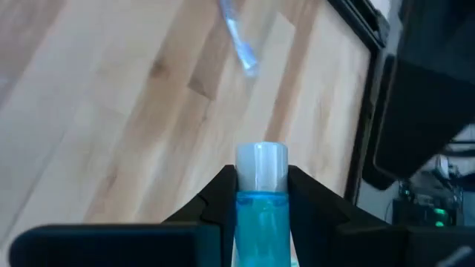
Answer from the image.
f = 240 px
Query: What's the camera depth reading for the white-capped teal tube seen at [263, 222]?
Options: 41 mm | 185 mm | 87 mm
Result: 87 mm
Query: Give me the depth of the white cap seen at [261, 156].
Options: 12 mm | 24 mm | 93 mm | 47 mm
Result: 93 mm
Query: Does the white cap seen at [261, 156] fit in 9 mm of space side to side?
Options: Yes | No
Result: No
